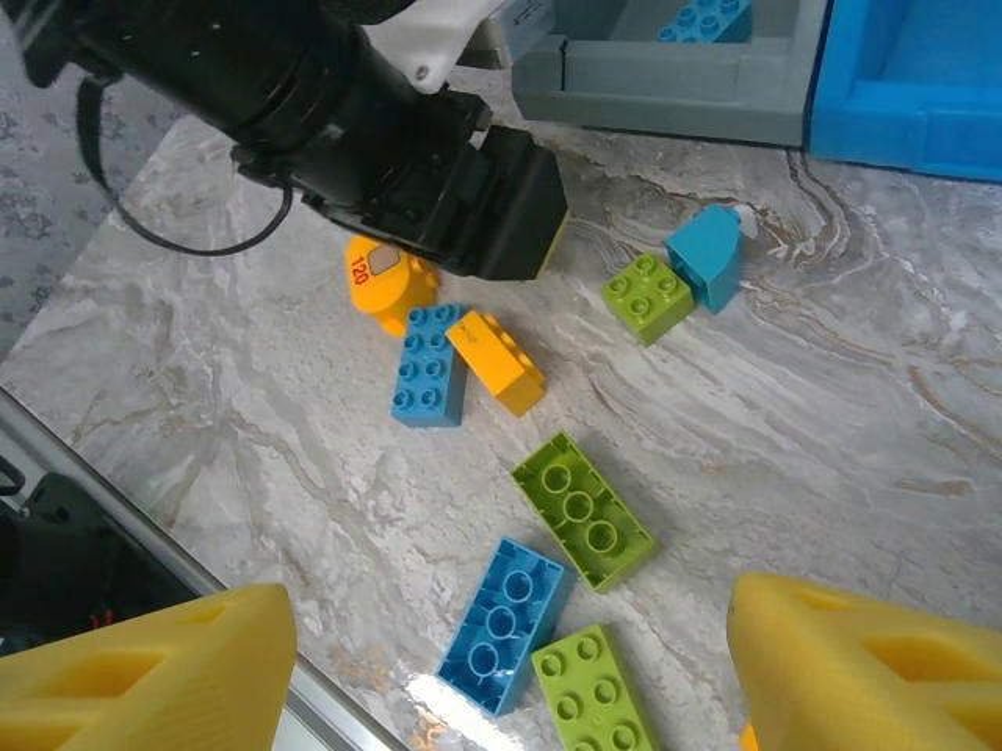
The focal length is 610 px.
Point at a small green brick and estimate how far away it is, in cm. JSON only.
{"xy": [648, 298], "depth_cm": 28.5}
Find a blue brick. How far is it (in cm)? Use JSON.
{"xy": [523, 593], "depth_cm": 25.9}
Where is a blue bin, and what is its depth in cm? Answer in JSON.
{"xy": [905, 94], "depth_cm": 23.4}
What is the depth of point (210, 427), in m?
0.392
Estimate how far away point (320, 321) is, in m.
0.390
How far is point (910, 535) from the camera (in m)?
0.227
